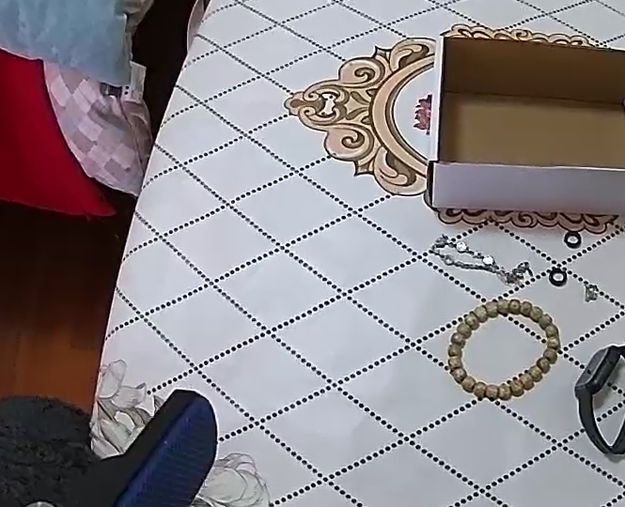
Report the point-to-point distance between the empty cardboard box at (547, 130) and the black wristband at (613, 396).
9.0 in
Seen from the camera, which is farther off, the empty cardboard box at (547, 130) or the black wristband at (613, 396)?
the empty cardboard box
Not the pixel distance, the real one: how far is pixel (149, 131) from pixel (166, 491)?
25.7 in
What is the distance between the camera and pixel (22, 7)?
19.6 in
Determine whether pixel (195, 148) is positioned at a distance of less than 9.2 in from the camera.
no
From where this photo was taken, how far away is pixel (462, 238)?
16.9 in
